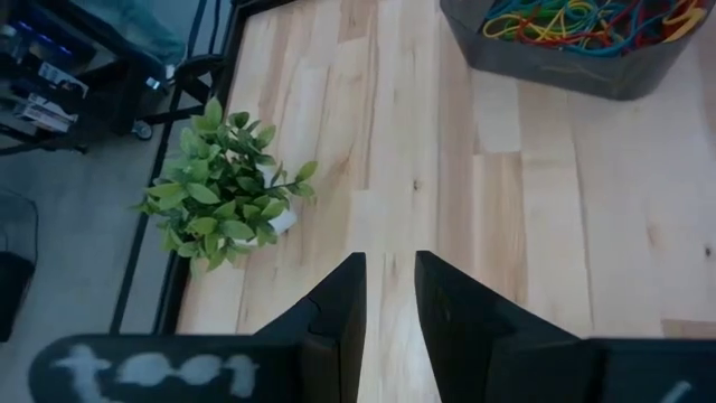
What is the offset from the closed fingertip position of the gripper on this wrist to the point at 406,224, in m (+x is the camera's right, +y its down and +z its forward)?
(0.037, 0.000, 0.259)

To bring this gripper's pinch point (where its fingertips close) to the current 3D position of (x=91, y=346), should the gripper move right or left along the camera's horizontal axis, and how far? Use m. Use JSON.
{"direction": "left", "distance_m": 0.037}

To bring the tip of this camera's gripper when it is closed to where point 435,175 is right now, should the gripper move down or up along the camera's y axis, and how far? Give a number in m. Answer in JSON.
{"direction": "up", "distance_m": 0.050}

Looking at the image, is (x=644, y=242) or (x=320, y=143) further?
(x=320, y=143)

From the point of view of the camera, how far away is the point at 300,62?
512 millimetres

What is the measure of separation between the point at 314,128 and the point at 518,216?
0.264m

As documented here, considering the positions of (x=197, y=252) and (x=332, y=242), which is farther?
(x=332, y=242)

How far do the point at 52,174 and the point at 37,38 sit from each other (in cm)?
92.1

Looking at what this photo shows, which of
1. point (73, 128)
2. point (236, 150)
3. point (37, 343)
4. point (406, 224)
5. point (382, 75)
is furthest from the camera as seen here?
point (73, 128)

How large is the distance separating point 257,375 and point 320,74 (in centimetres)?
49.2

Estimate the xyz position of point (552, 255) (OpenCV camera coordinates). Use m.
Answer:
(0.162, 0.043, 0.305)

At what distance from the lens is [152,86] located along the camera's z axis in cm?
210.6

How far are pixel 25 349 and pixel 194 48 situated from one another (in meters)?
1.958

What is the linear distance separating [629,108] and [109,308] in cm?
219.3

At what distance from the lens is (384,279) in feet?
1.180

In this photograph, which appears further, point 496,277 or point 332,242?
point 332,242

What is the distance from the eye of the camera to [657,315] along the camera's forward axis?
26.3cm

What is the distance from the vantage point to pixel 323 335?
0.060 metres

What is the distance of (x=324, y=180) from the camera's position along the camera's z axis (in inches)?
16.81

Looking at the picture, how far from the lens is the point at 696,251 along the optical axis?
0.266 metres

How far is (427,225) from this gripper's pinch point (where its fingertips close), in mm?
256

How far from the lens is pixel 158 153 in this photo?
203.0 cm

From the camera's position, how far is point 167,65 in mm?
2112

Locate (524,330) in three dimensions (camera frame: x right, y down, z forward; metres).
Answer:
(0.028, 0.021, 0.061)

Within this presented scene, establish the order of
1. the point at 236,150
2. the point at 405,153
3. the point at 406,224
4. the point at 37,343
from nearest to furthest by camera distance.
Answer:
the point at 236,150, the point at 406,224, the point at 405,153, the point at 37,343

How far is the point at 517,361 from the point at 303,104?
1.536 ft

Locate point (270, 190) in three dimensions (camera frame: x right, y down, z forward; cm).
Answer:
(-8.7, -1.4, 35.0)
